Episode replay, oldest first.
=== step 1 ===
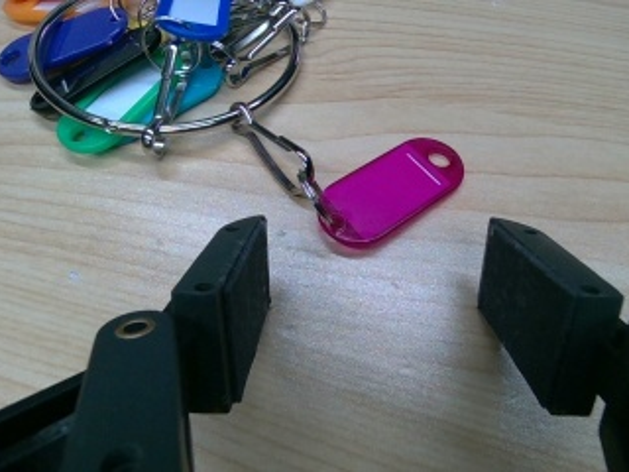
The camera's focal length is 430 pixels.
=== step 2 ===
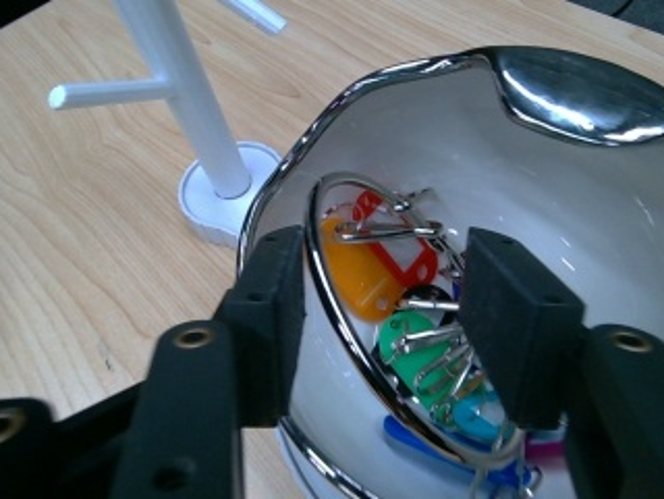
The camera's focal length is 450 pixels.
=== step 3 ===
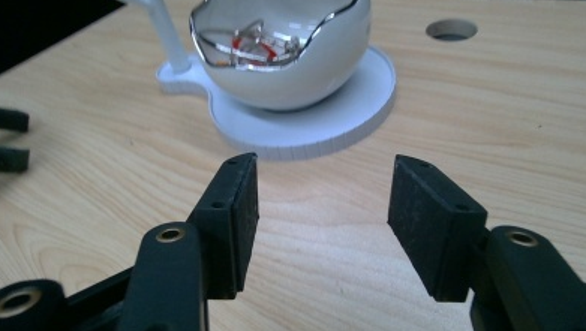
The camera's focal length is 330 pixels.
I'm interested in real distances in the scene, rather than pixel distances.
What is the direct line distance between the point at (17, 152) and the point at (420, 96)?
roughly 35.8 centimetres
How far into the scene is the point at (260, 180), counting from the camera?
roughly 24.4 centimetres
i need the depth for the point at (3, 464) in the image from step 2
roughly 5.2 centimetres
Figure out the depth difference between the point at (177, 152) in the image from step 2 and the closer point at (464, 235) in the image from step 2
roughly 11.4 centimetres
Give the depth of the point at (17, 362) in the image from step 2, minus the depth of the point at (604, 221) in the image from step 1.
10.5 centimetres
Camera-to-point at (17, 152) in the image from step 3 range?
roughly 29.3 centimetres
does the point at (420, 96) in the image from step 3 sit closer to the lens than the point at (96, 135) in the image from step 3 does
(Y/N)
Y
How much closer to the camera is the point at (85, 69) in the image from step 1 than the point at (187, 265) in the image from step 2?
9.0 centimetres
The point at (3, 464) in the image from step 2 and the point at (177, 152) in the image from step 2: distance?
roughly 24.9 centimetres
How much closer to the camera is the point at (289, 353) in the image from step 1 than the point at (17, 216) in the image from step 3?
16.4 centimetres
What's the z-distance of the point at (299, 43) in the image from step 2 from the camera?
roughly 31.6 centimetres
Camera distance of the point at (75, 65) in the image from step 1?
roughly 14.6 centimetres
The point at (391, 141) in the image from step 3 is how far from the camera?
roughly 24.6 centimetres
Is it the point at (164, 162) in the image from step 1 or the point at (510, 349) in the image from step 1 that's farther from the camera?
the point at (164, 162) in the image from step 1
